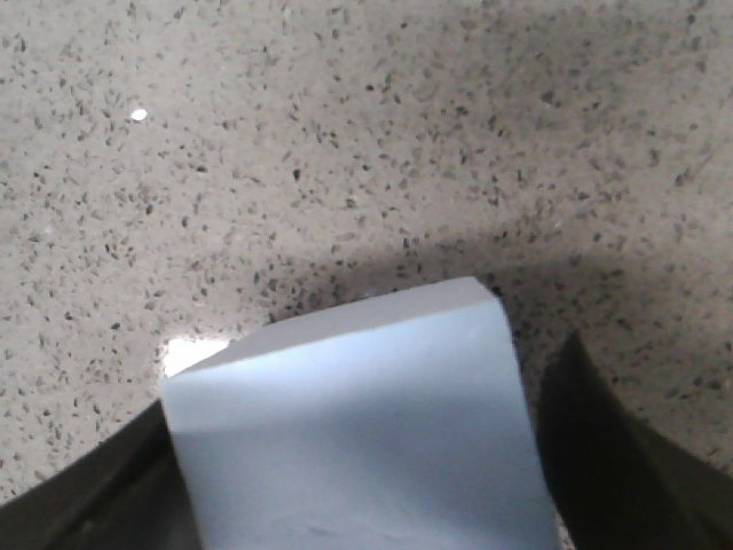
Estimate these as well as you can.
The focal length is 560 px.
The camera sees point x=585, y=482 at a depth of 3.7 inches.
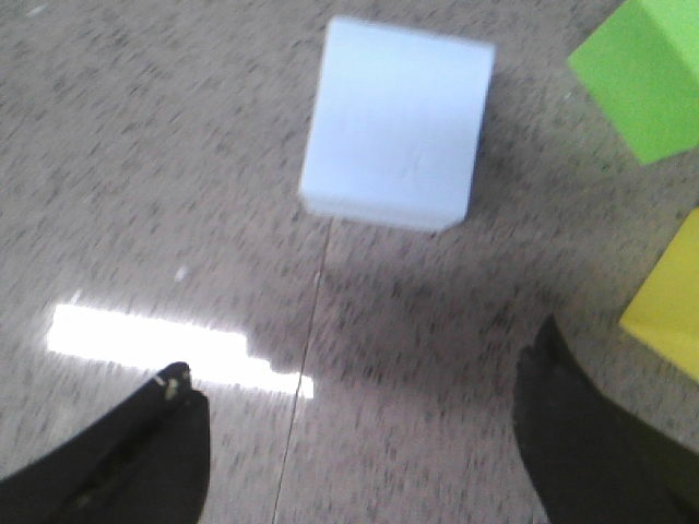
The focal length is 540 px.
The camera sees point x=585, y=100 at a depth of 9.8 inches.
